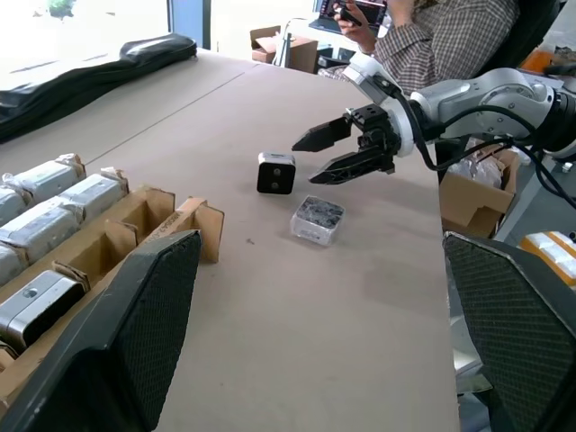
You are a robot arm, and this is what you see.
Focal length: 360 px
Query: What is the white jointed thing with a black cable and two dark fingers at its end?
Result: A robot arm with a gripper
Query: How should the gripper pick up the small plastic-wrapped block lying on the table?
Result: Grip it gently by two opposite sides so the wrapping doesn't tear or slip.
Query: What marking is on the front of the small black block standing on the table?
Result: Its dark front has two small round spots, one above the other.
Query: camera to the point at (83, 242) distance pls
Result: around 9.4 in
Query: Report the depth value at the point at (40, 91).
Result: around 16.6 in
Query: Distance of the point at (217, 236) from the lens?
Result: around 10.9 in
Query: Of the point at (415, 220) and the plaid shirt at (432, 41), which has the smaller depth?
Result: the point at (415, 220)
